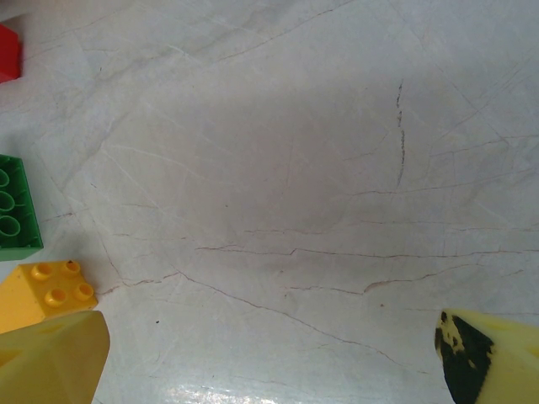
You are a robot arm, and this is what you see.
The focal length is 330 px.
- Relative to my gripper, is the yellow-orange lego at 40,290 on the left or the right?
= left
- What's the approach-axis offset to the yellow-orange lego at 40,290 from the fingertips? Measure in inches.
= 2
